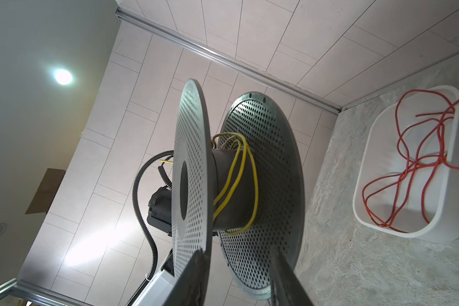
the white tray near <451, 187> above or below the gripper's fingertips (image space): Above.
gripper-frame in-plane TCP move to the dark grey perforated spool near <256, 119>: Right: 21 millimeters and up: 35 millimeters.
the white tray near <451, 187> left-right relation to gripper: Right.
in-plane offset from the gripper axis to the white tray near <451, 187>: Right: 296 millimeters and down: 64 millimeters.
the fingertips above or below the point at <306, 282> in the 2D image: Above.
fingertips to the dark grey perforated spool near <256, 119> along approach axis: 110 millimeters.
